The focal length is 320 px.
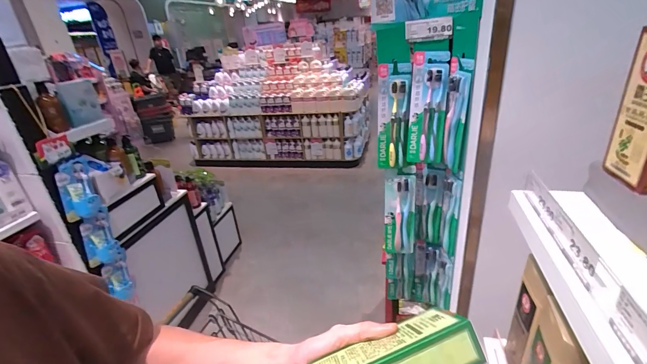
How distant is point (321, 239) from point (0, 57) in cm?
193.8

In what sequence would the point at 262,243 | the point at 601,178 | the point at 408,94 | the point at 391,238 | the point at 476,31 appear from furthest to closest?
1. the point at 262,243
2. the point at 391,238
3. the point at 408,94
4. the point at 476,31
5. the point at 601,178

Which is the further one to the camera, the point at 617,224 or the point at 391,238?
the point at 391,238

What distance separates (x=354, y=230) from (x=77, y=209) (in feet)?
5.685

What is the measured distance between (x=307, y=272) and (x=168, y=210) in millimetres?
1063

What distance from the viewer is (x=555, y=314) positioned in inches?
14.60

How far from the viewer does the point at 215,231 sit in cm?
214.5

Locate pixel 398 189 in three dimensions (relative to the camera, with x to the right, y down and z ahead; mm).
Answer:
(178, 17, 758)

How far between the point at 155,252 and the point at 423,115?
6.090 feet

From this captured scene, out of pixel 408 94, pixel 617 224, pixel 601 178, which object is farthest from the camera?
pixel 408 94

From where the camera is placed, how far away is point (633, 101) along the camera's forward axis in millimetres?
333

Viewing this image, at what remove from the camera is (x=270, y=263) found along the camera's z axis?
90.56 inches

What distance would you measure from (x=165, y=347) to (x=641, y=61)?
614 millimetres

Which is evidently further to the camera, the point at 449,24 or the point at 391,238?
the point at 391,238

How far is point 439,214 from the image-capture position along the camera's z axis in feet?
2.601

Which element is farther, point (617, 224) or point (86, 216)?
point (86, 216)

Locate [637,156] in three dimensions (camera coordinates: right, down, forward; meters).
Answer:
(0.320, -0.026, 0.326)

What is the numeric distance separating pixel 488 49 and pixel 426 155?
0.757 ft

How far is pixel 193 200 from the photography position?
1.870 metres

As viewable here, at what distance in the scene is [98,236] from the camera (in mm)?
1229

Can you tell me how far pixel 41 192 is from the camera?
108.6cm

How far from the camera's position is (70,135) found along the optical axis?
1.206m

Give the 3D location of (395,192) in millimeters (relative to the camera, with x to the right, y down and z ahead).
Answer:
(171, 24, 761)
